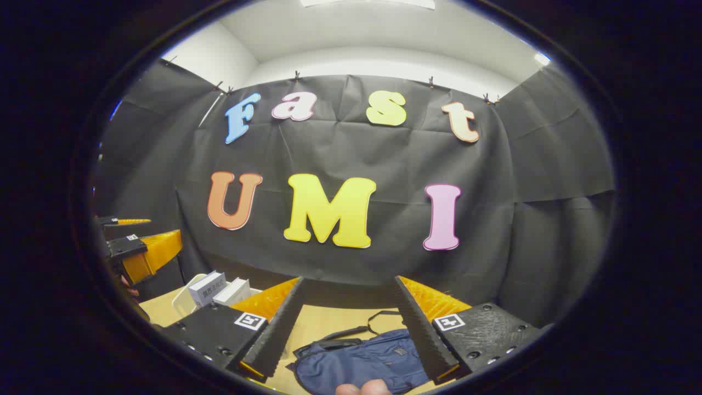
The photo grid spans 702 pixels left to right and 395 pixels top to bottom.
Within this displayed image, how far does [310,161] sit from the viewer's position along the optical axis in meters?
0.726

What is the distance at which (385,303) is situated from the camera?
2.282 feet

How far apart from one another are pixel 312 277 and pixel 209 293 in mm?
431

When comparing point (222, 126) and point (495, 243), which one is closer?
point (495, 243)

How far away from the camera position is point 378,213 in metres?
0.698

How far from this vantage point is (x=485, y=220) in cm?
66.7

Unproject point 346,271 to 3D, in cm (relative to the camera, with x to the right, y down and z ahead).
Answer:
(-0.4, 25.4, 68.9)

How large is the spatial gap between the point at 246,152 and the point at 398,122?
0.744 meters

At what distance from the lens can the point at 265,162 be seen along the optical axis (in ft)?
2.417

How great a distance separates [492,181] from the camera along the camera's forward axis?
671 millimetres

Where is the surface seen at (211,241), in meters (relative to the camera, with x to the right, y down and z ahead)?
(-0.680, 0.149, 0.705)

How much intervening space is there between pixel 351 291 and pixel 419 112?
100.1 centimetres

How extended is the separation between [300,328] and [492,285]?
954 millimetres

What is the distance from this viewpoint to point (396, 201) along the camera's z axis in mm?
697

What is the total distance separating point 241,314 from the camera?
68 mm

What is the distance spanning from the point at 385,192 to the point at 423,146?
310 millimetres

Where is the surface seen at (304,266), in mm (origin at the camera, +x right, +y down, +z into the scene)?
(-175, 238, 699)

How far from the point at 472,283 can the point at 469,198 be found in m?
0.467

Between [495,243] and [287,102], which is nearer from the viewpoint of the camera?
[495,243]

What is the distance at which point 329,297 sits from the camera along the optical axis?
0.693 meters
